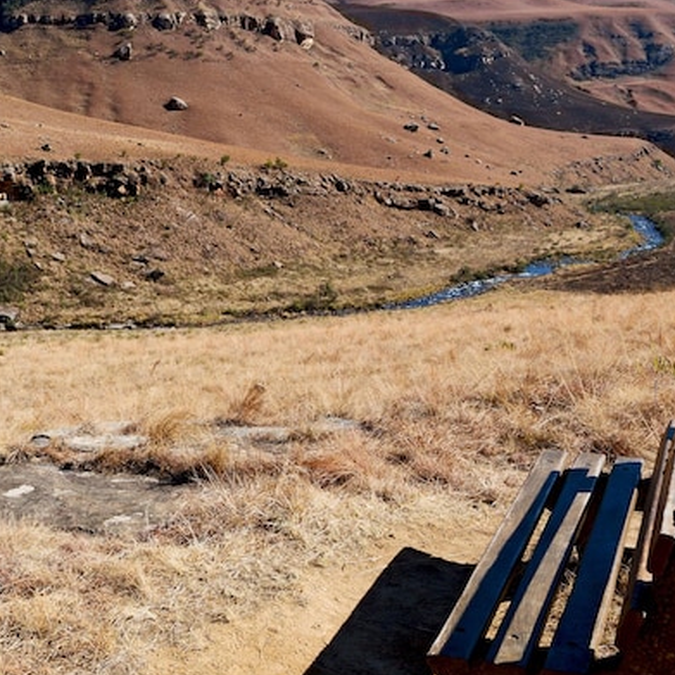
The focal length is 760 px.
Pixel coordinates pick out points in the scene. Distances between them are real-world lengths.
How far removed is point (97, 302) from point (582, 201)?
162 ft

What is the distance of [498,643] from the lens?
9.38 feet

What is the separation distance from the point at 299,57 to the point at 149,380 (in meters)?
71.1

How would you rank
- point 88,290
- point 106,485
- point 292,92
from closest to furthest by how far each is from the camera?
point 106,485
point 88,290
point 292,92

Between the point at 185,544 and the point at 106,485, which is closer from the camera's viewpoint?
the point at 185,544

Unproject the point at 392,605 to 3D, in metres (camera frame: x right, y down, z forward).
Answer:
(0.33, 1.56, 4.41)

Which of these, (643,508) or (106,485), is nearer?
(643,508)

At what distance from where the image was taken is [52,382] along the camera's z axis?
46.1 feet

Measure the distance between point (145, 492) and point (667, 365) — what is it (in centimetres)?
566

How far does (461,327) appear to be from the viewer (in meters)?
16.6

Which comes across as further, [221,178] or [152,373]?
[221,178]

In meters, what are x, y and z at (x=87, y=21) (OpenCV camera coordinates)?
(-24.24, -30.78, 77.08)

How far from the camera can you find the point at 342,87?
77.6 m

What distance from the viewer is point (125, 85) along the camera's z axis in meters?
67.7

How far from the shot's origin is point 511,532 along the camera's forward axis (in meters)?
3.70

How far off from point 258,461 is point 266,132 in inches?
2337

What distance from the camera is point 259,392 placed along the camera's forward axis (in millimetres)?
8529

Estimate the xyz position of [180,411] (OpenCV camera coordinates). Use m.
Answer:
(-1.55, 0.74, 7.71)

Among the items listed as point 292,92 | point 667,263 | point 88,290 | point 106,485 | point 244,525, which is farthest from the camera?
point 292,92

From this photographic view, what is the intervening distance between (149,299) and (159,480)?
2864cm

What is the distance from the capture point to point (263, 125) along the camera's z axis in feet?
208

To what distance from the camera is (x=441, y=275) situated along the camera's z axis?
4060 centimetres

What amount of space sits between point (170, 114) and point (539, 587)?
65.0m
